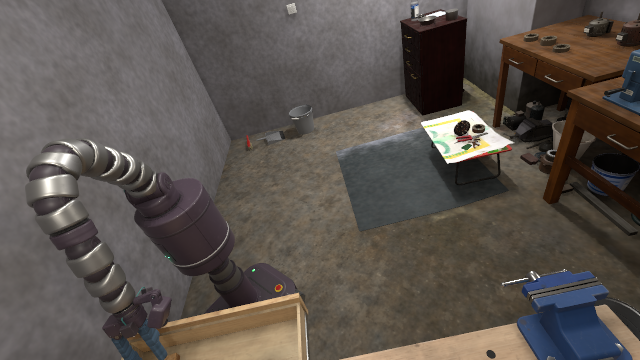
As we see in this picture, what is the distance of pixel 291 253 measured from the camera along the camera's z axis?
7.176ft

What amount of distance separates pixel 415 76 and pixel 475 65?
779 mm

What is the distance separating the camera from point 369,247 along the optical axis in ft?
6.766

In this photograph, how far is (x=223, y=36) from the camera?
3136 mm

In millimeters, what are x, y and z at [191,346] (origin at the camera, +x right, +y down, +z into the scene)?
(-449, 581, 1038)

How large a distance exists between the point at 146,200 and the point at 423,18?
290.0 centimetres

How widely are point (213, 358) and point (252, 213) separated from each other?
1701 millimetres

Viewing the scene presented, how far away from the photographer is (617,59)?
1695 mm

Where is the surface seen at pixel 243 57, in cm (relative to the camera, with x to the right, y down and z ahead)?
(-84.4, -135.1, 328.0)

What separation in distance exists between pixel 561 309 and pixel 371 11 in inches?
127.47

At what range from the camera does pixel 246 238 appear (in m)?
2.420

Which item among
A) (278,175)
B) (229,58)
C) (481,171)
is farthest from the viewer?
(229,58)

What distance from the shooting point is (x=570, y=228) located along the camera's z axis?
1.815 m

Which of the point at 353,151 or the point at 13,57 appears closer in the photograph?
the point at 13,57

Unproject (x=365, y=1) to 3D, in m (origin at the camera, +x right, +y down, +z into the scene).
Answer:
(0.469, -1.840, 3.065)

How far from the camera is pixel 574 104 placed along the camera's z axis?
158.0 centimetres

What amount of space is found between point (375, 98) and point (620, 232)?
102.80 inches

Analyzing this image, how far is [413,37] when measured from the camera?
9.482ft

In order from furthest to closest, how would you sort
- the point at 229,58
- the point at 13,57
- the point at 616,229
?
the point at 229,58
the point at 616,229
the point at 13,57

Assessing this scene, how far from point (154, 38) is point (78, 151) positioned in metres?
2.260

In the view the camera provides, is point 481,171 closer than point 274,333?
No

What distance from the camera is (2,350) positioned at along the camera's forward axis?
1.020 m

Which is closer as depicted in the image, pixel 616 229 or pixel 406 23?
pixel 616 229
